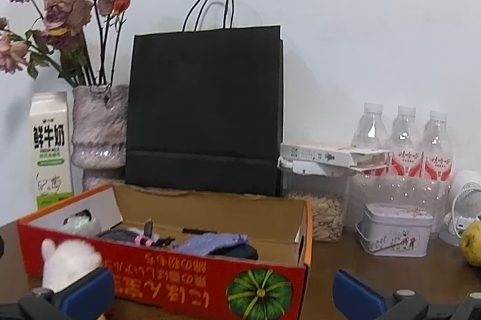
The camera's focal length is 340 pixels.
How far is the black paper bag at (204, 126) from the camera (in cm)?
53.3
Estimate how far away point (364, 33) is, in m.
0.51
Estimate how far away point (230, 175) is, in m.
0.51
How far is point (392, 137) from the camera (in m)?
0.53
